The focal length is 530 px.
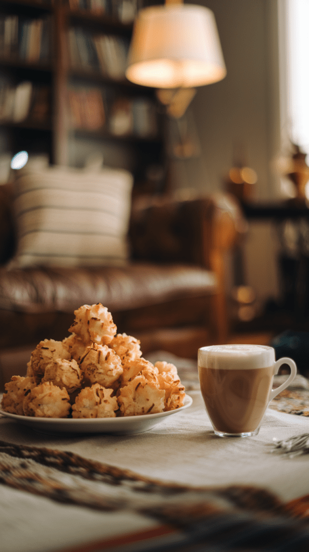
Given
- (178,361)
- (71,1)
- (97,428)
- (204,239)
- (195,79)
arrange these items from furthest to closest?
(71,1), (195,79), (204,239), (178,361), (97,428)

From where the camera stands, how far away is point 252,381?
0.57 metres

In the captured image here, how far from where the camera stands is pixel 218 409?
577mm

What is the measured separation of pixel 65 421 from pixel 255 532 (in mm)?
241

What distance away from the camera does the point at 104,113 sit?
367 cm

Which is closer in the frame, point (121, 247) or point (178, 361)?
point (178, 361)

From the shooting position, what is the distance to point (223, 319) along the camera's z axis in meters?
2.41

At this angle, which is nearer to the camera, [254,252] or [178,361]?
[178,361]

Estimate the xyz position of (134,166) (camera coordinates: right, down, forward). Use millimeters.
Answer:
(-149, -833, 4012)

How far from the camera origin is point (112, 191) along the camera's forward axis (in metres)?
2.43

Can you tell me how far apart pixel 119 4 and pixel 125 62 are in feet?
1.32

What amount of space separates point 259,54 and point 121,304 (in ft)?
9.14

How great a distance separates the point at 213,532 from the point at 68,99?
3.37 m

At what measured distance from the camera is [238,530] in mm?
370

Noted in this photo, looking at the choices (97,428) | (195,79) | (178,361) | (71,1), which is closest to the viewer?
(97,428)

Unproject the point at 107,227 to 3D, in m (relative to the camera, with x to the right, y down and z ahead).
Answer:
(-0.21, -0.21, 2.33)

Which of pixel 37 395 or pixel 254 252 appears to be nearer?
pixel 37 395

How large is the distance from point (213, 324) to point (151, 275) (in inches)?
18.1

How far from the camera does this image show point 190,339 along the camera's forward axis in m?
2.22

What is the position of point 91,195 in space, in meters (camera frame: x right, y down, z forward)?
(-0.28, -0.35, 2.34)

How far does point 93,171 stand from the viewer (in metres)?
2.65

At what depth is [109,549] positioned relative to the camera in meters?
0.34

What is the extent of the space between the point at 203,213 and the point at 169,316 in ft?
1.63
